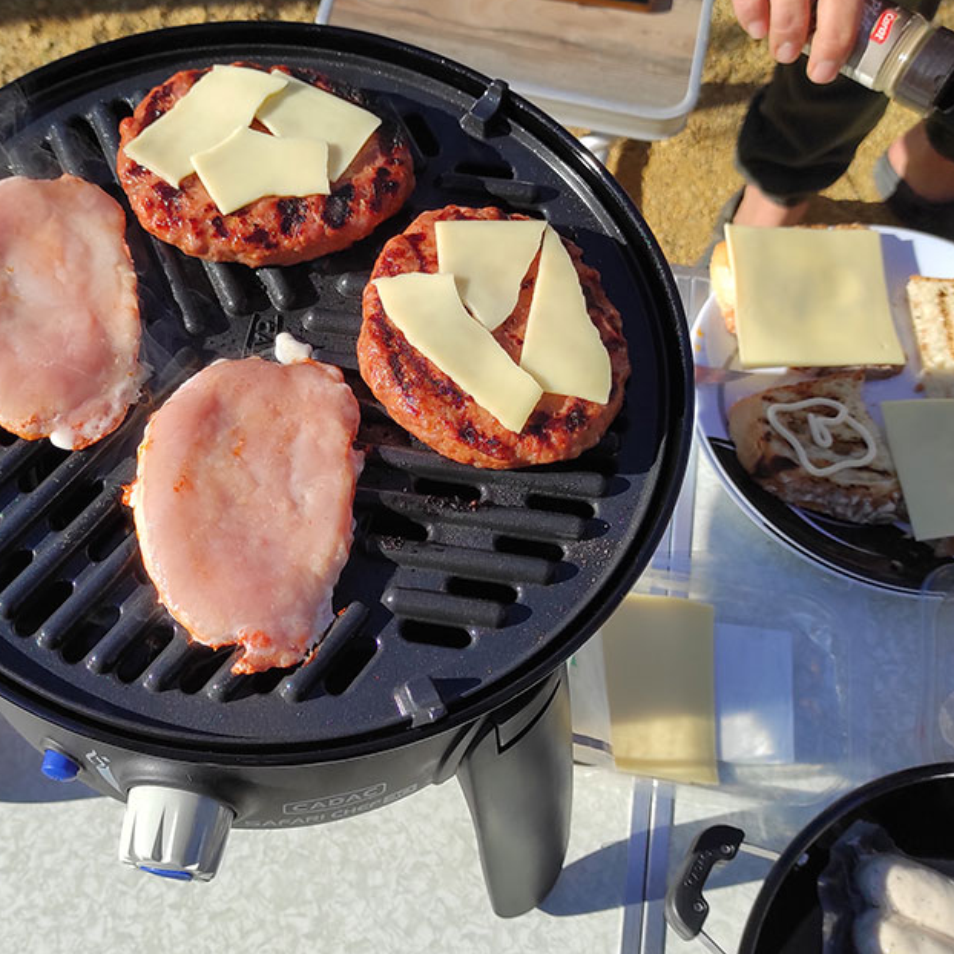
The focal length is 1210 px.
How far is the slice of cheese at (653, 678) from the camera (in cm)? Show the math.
Opposite edges: (657, 595), (661, 779)
True span ≈ 8.2 cm
Span in pixels = √((661 − 657)² + (779 − 595)²) = 184 px
Distance = focal length × true span / span in pixels = 1210 × 8.2 / 184 = 53.9 cm
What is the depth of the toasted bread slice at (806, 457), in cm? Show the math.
Opposite edges: (822, 374), (872, 525)
True span ≈ 7.5 cm
Span in pixels = √((872 − 822)² + (525 − 374)²) = 159 px
Distance = focal length × true span / span in pixels = 1210 × 7.5 / 159 = 57.1 cm
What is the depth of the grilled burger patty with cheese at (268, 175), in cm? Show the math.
Opposite edges: (116, 166), (415, 166)
True span ≈ 10.7 cm
Span in pixels = 415 − 116 = 299 px
Distance = focal length × true span / span in pixels = 1210 × 10.7 / 299 = 43.3 cm
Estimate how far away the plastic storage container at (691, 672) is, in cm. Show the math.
Opposite edges: (573, 744), (849, 744)
True span ≈ 12.5 cm
Span in pixels = 849 − 573 = 276 px
Distance = focal length × true span / span in pixels = 1210 × 12.5 / 276 = 54.8 cm
